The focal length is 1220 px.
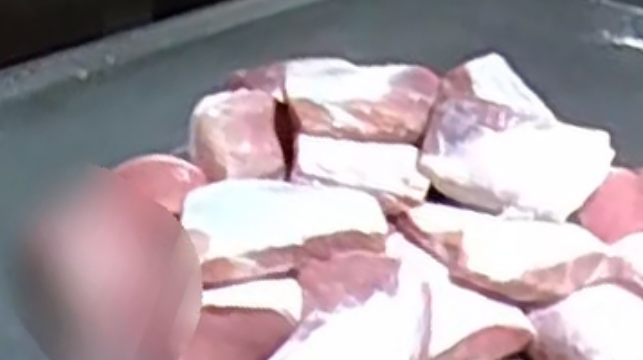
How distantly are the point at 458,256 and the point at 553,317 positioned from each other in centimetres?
10.4

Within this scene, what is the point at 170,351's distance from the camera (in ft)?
3.359

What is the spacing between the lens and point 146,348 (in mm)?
1030

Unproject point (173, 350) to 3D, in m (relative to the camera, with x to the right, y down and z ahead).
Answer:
(-0.123, 0.142, 1.023)

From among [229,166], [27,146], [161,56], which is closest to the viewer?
[229,166]

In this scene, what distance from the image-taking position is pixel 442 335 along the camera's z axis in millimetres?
1105

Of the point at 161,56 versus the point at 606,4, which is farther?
the point at 606,4

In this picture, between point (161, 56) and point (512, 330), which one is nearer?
point (512, 330)

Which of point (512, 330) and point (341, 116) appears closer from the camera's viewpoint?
point (512, 330)

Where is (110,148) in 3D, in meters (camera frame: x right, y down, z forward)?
(-0.281, -0.042, 1.632)

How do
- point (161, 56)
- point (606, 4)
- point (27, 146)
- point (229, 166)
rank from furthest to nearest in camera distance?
1. point (606, 4)
2. point (161, 56)
3. point (27, 146)
4. point (229, 166)

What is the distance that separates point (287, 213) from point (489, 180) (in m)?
0.190

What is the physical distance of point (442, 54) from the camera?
2.264 meters

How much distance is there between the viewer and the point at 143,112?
1694 mm

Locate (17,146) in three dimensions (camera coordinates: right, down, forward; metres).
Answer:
(-0.372, -0.041, 1.501)

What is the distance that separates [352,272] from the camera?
3.360 ft

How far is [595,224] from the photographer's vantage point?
3.770ft

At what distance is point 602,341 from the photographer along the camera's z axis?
40.89 inches

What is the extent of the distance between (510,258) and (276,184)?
0.233 meters

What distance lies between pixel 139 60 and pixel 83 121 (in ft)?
0.559

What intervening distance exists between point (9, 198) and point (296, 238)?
1.745ft

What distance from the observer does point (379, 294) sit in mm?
1020

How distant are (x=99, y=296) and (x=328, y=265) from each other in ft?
0.647
